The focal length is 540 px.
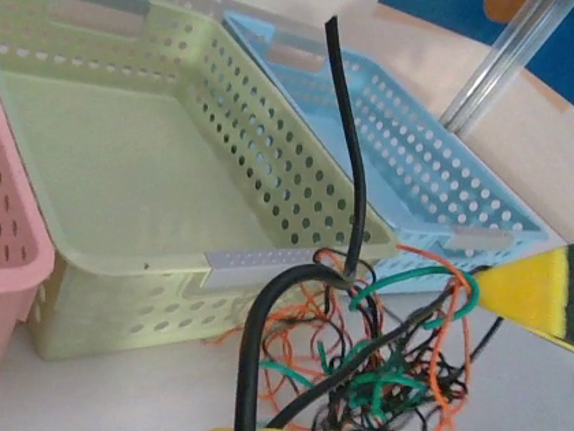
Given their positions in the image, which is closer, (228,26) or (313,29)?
(228,26)

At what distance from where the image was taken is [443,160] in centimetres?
55.5

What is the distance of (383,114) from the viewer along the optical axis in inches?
24.16

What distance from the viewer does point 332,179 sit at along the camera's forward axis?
37.2 centimetres

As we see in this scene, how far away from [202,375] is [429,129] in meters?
0.38

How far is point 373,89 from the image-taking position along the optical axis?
62.6 cm

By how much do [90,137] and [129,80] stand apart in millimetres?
96

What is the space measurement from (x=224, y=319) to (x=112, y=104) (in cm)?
24.0

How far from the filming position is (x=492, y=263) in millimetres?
474

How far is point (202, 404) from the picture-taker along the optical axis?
27.5cm

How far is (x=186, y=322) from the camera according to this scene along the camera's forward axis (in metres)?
0.28

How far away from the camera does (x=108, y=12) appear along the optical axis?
43.1 centimetres

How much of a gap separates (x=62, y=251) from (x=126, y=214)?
15.9cm

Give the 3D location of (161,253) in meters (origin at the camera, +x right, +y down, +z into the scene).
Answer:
(-0.082, 0.025, 0.343)

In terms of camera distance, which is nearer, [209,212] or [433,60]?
[209,212]

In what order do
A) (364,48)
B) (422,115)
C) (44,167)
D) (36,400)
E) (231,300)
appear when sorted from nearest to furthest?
(36,400)
(231,300)
(44,167)
(422,115)
(364,48)

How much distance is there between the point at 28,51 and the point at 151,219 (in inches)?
6.99

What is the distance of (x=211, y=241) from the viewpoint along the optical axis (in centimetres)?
37.7

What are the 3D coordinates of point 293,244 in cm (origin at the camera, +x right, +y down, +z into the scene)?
(0.4, 2.2, 40.2)

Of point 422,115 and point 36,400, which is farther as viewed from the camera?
point 422,115

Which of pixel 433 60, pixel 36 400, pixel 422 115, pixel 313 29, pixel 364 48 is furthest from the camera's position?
pixel 433 60

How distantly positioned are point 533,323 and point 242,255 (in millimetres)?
124

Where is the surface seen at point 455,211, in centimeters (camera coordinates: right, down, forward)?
(16.1, -0.3, 53.7)
